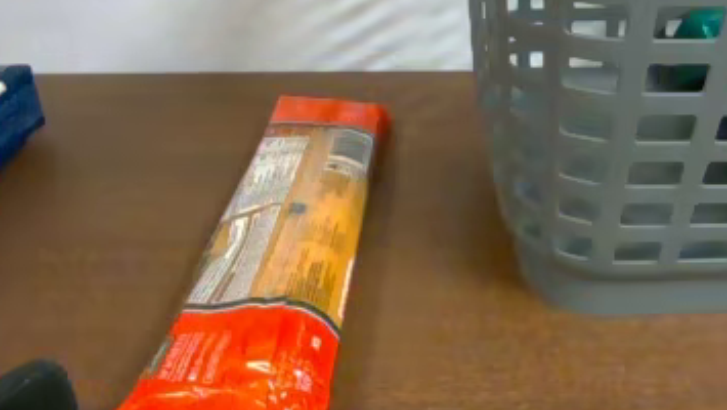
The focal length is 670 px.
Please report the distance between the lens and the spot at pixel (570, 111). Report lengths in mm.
256 mm.

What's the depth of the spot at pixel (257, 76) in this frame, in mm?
624 mm.

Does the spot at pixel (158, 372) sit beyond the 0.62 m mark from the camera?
Nope.

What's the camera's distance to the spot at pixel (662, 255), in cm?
30.0 cm.

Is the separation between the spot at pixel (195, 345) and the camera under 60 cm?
Yep.

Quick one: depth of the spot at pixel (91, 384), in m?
0.328 m.

